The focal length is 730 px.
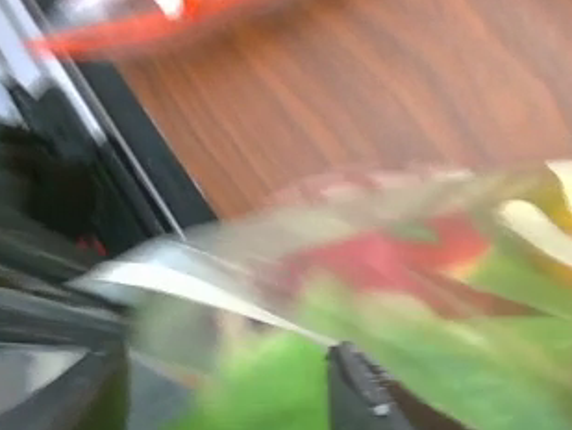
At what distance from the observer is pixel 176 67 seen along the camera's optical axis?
1.649 ft

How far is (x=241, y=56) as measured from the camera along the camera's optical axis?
1.570 ft

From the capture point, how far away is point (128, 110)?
51.9cm

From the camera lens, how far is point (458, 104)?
1.342 feet

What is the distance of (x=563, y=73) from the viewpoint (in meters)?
0.39

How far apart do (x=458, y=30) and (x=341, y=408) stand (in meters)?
0.33

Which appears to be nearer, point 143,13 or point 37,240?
point 37,240

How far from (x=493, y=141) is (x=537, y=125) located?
0.076ft

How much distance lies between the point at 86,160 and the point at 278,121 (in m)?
0.15

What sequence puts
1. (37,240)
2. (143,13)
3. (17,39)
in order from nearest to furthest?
(37,240)
(143,13)
(17,39)

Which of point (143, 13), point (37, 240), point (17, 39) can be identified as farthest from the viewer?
point (17, 39)

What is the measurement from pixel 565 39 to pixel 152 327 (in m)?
0.30

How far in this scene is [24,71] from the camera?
1.879 feet

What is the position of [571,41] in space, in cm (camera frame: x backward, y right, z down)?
(-38.5, 14.3, -8.7)

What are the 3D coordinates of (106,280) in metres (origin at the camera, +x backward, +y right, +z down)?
(-0.155, -0.039, 0.014)

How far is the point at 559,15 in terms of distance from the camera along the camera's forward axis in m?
0.39

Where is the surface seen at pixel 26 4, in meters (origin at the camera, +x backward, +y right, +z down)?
(-0.577, -0.207, -0.167)

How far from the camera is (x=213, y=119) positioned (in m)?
0.48

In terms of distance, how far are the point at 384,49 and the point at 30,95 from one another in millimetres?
287

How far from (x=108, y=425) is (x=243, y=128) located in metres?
0.36

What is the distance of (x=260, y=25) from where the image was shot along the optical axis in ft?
1.55
